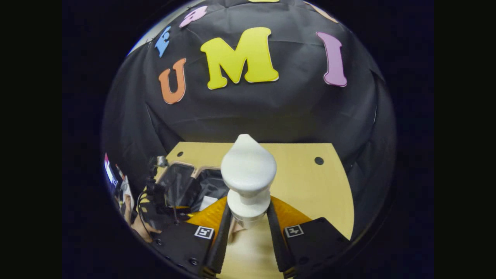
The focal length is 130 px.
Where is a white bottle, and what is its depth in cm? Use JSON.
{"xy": [248, 167], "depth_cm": 7.9}
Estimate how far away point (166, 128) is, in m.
0.867
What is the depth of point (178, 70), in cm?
50.9
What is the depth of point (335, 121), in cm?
52.6
